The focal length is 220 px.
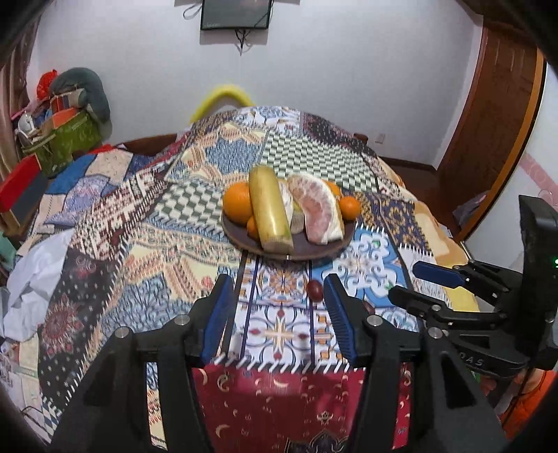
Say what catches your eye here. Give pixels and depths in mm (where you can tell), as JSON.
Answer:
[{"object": "wooden door", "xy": [488, 139]}, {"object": "dark round plate", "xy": [316, 249], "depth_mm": 256}, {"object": "yellow-green banana", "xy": [269, 209], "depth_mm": 235}]

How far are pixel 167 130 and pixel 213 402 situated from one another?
1.56 meters

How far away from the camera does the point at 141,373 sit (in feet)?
0.17

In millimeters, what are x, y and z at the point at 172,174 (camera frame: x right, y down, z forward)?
(-210, -99, 375)

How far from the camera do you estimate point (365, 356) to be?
0.06 meters

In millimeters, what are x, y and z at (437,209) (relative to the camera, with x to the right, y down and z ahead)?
(1334, -129, 1461)

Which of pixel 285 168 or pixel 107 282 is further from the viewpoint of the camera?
pixel 285 168

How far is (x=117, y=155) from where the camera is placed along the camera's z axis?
67.1cm

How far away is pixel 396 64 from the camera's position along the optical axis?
107.5 centimetres

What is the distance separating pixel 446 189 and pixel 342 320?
229.7cm

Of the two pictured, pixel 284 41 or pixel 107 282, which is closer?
pixel 107 282

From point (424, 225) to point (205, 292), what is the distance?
403mm

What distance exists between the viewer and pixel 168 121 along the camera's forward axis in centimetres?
120.4

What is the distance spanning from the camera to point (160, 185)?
340mm

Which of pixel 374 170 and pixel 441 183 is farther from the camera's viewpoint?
pixel 441 183

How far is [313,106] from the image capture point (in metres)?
1.33

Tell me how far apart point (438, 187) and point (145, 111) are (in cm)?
260.8

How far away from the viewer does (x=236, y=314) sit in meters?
0.20
